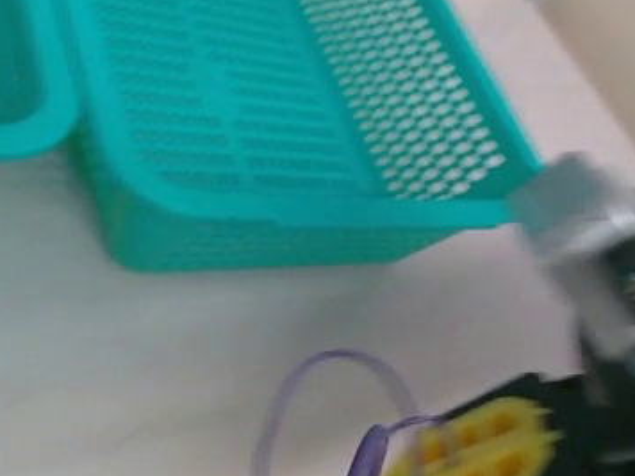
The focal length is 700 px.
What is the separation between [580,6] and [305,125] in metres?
0.555

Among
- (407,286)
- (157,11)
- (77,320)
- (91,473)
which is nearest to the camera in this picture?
(91,473)

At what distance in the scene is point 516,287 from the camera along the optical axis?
510 millimetres

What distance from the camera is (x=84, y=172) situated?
14.74 inches

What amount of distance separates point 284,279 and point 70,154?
13.5 cm

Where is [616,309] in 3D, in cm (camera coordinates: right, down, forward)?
(6.5, 1.6, 15.0)

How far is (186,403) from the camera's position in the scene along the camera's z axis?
0.330 metres

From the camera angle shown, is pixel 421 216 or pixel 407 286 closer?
pixel 421 216

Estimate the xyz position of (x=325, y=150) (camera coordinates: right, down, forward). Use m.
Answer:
(0.005, -0.059, 0.485)

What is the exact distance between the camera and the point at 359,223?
12.01 inches

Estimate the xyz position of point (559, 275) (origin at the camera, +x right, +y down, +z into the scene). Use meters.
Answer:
(0.053, 0.008, 0.154)

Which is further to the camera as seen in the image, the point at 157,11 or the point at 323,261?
the point at 157,11

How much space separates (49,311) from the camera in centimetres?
32.4

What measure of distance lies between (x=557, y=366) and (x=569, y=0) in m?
0.581

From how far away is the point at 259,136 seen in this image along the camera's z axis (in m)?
0.460

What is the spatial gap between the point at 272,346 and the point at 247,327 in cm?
1.7

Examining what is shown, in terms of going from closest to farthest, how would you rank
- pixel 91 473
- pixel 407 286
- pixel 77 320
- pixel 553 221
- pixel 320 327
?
pixel 553 221 < pixel 91 473 < pixel 77 320 < pixel 320 327 < pixel 407 286

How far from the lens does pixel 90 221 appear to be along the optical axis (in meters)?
0.363

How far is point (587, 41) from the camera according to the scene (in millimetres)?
877

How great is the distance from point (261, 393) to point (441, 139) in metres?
0.203

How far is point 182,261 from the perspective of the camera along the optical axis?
1.140ft

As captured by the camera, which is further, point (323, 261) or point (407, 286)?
point (407, 286)

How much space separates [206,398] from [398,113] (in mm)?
240
